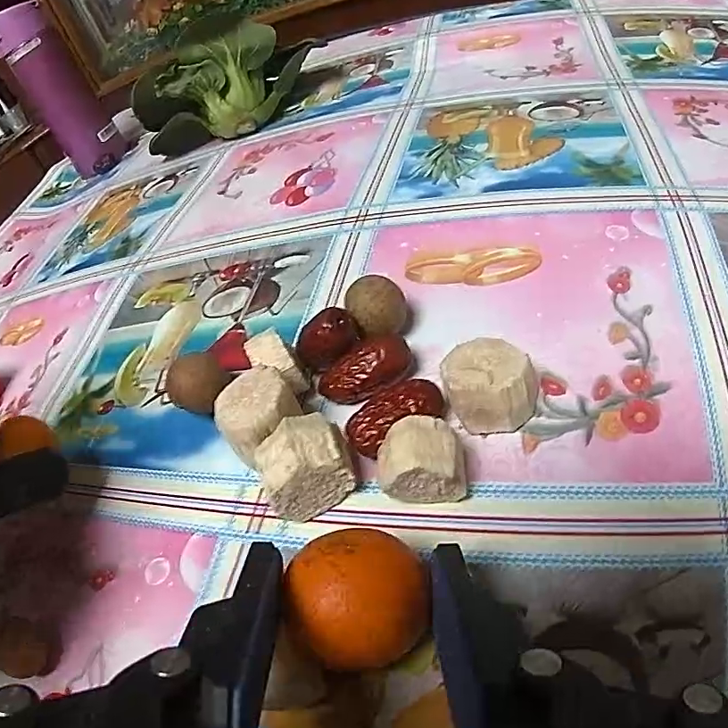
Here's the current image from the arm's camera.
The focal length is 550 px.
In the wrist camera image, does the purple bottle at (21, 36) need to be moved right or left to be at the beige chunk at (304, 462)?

Right

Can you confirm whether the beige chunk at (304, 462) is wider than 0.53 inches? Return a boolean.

True

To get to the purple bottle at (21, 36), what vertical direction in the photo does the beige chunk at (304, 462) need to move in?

Up

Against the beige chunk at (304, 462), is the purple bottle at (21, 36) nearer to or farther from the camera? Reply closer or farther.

Farther

